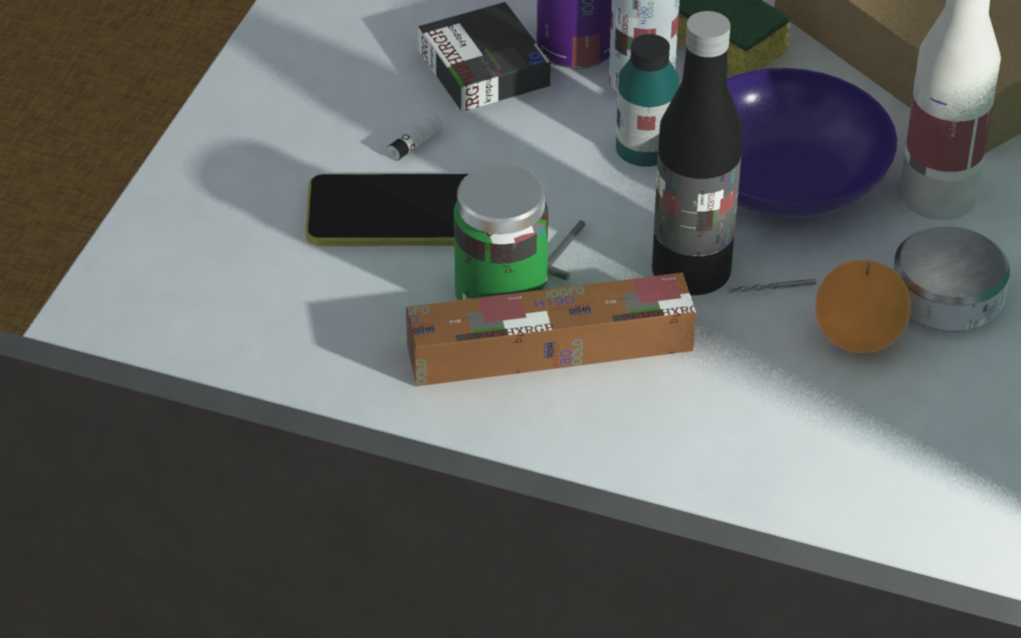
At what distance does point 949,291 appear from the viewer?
1.967m

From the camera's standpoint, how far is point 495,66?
216.5cm

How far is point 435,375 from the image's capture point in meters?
1.938

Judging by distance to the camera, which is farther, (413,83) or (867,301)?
(413,83)

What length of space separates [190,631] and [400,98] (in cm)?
51.2

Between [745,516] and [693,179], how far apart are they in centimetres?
25.0

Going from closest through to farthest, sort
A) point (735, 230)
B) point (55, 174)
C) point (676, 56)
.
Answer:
point (735, 230)
point (676, 56)
point (55, 174)

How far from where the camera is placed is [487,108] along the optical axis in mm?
2169

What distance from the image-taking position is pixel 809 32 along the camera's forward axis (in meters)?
2.236

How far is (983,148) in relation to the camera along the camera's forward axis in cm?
204.4

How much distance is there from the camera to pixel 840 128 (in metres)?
2.128

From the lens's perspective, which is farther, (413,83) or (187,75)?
(187,75)

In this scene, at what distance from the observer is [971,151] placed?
203.1cm

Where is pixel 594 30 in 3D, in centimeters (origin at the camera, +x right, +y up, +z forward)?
(6.8, 23.2, 217.7)

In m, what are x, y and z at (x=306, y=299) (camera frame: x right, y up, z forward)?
(-0.151, 0.015, 2.009)

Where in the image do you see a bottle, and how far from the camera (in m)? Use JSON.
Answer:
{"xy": [699, 164], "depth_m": 1.924}

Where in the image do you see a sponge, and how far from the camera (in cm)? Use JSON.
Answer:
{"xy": [748, 30], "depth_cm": 218.3}

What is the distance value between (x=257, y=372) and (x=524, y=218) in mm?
224

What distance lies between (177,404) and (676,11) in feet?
2.000
